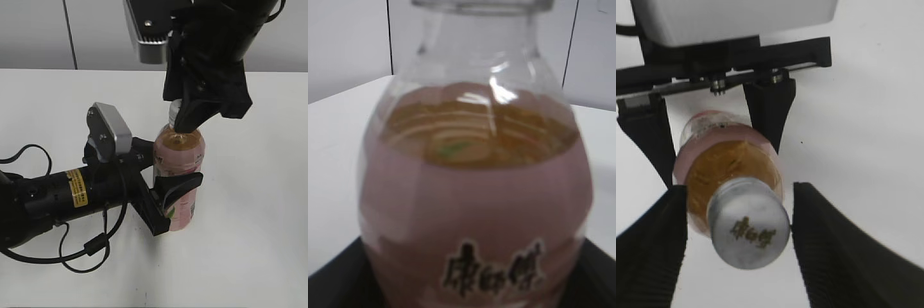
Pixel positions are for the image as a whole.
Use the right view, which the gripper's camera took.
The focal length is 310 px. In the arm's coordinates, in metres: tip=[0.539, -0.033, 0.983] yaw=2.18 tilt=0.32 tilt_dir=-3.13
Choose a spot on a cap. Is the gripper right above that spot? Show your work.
Cap: at (748, 231)
Where the gripper would land: (742, 208)
Error right in the picture: about -0.002 m
Error up in the picture: about 0.000 m
Picture right, in the arm's axes = (cos(yaw), sin(yaw)) = (cos(2.18), sin(2.18)) = (-0.572, 0.820)
Picture up, in the arm's axes = (-sin(yaw), cos(yaw)) = (-0.820, -0.572)
Move = error right * picture right + error up * picture up = -0.002 * (-0.572, 0.820) + 0.000 * (-0.820, -0.572) = (0.001, -0.002) m
Target = tip + move = (0.539, -0.033) + (0.001, -0.002) = (0.540, -0.035) m
Distance to move = sqrt(0.001^2 + (-0.002)^2) = 0.002 m
Lined up (within 0.02 m)? 0.002 < 0.02, so yes
